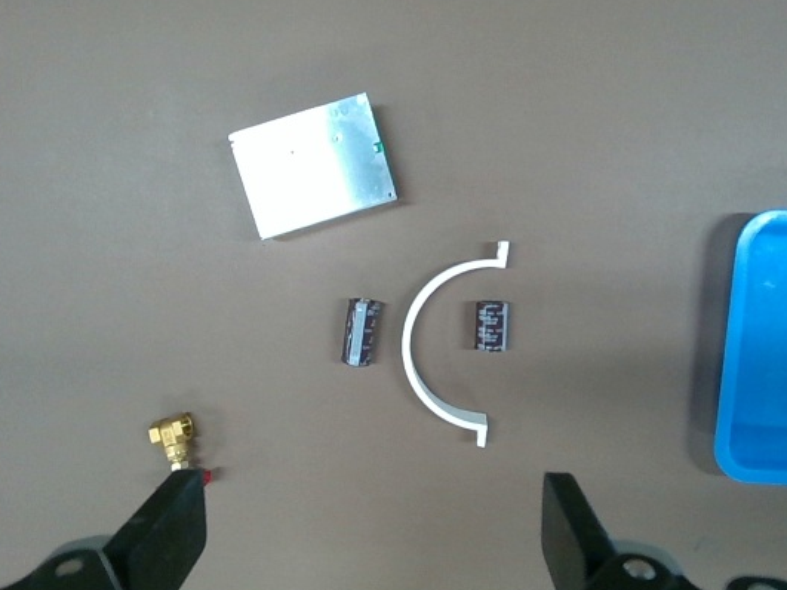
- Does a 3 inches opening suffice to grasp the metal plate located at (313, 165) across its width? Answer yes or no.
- no
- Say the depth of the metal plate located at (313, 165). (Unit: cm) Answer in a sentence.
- From the viewpoint of this photo, the metal plate located at (313, 165) is 51.8 centimeters away.
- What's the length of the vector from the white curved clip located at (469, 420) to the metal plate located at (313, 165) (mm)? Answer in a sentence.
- The distance from the white curved clip located at (469, 420) to the metal plate located at (313, 165) is 281 millimeters.
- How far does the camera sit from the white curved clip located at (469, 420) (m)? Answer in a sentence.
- Looking through the camera, the white curved clip located at (469, 420) is about 0.555 meters away.
